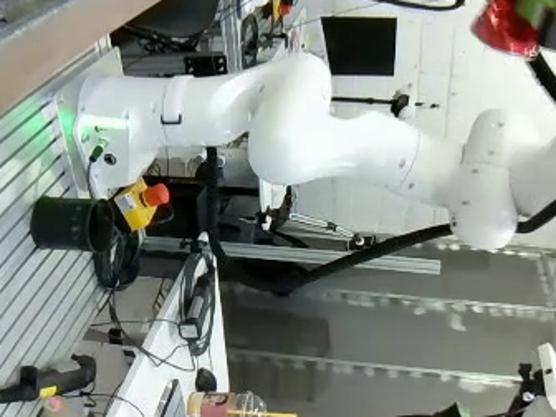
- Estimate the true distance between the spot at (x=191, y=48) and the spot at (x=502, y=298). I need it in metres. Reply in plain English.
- The distance from the spot at (x=191, y=48) to the spot at (x=502, y=298) is 2.64 metres.
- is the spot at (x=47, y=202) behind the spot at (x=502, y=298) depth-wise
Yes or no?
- No
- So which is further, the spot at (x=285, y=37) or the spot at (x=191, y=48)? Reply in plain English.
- Of the two, the spot at (x=285, y=37) and the spot at (x=191, y=48), the farther is the spot at (x=285, y=37).
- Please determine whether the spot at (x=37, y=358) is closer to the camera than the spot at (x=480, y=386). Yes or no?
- Yes
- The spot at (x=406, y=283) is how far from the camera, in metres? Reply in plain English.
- The z-distance from the camera to the spot at (x=406, y=283) is 3.89 metres.
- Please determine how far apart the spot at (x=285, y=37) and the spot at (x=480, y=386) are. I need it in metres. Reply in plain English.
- A straight line from the spot at (x=285, y=37) to the spot at (x=480, y=386) would be 2.13 metres long.
